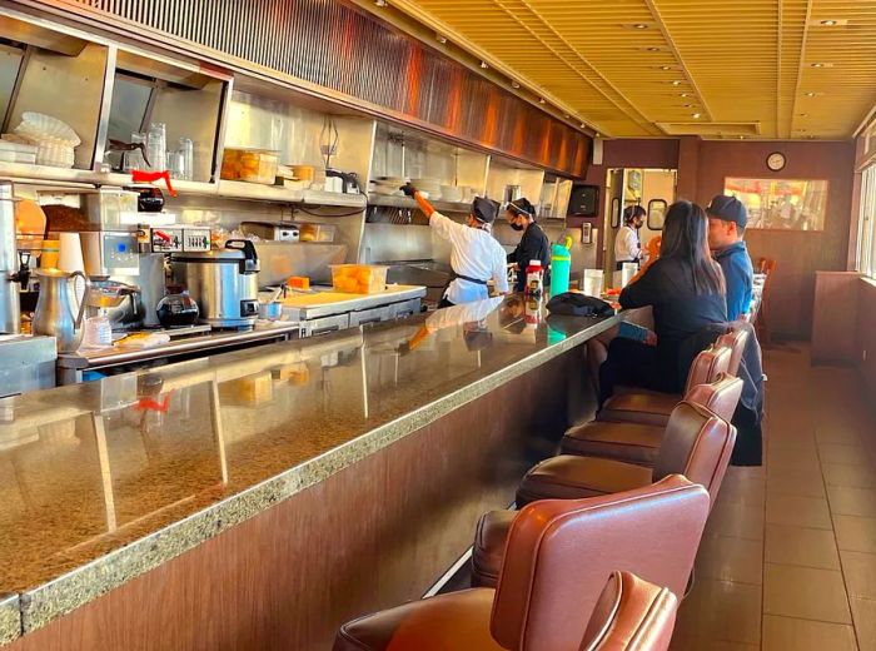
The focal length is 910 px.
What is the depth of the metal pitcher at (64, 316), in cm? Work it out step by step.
Endpoints: (60, 270), (60, 352)
True size ≈ 32.9 cm
Apparent size = 352 − 270 = 82 px
Depth = focal length × true size / apparent size = 910 × 32.9 / 82 = 365.1 cm
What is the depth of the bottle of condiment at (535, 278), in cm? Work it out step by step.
Endpoints: (536, 260), (533, 296)
True size ≈ 23.6 cm
Apparent size = √((536 − 533)² + (296 − 260)²) = 36 px
Depth = focal length × true size / apparent size = 910 × 23.6 / 36 = 596.6 cm
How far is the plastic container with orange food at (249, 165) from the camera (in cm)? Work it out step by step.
Endpoints: (221, 161), (277, 168)
True size ≈ 34.4 cm
Apparent size = √((277 − 221)² + (168 − 161)²) = 56 px
Depth = focal length × true size / apparent size = 910 × 34.4 / 56 = 559.0 cm
